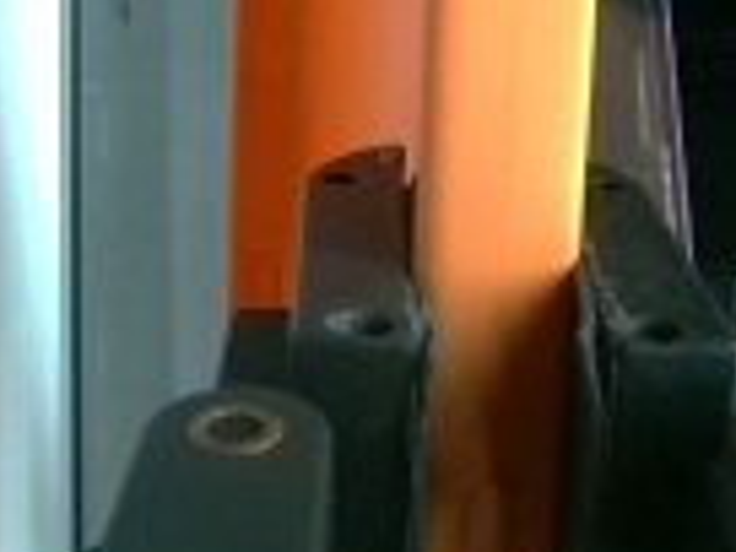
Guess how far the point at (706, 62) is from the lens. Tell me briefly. About 1.755 metres.
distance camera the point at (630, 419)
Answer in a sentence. It's 0.074 metres away.
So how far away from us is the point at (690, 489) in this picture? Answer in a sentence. The depth is 0.075 metres.
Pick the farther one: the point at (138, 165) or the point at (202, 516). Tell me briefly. The point at (138, 165), by depth.
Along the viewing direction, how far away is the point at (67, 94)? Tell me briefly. Approximately 0.198 metres.
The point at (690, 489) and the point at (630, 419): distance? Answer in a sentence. They're about 0.006 metres apart.
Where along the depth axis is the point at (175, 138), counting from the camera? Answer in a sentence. Its depth is about 0.240 metres.
